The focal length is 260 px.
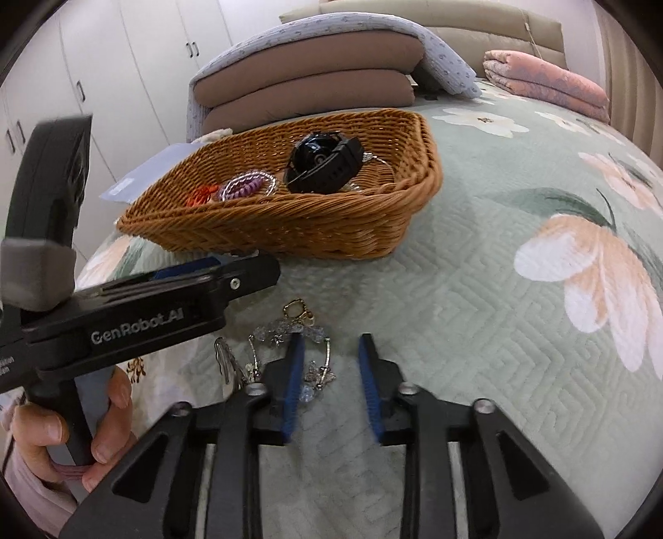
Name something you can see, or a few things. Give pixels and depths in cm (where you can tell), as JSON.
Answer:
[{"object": "silver hair clip", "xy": [224, 359], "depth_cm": 14.1}, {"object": "crystal charm bracelet", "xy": [289, 329]}, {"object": "bed", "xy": [477, 290], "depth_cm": 13.5}]

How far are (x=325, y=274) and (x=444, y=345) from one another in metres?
0.09

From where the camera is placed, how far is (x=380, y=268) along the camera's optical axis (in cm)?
16.4

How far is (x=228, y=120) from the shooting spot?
577mm

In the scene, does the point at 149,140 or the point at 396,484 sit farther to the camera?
the point at 149,140

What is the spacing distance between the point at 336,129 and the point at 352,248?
16.6 centimetres

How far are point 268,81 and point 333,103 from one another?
0.19 metres

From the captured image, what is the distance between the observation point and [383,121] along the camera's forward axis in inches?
8.84

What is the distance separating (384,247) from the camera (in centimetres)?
15.6

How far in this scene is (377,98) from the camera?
1.592 ft

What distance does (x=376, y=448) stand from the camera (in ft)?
0.30

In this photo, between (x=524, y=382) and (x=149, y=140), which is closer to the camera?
(x=524, y=382)

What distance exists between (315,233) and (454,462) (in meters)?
0.14

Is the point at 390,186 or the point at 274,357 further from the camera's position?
the point at 274,357

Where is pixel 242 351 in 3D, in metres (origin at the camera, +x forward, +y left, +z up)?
(0.143, 0.053, -0.046)

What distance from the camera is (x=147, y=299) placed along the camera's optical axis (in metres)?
0.07

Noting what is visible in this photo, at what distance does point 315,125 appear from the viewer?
0.808 ft

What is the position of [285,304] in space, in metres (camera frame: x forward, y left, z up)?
(0.160, 0.029, -0.018)
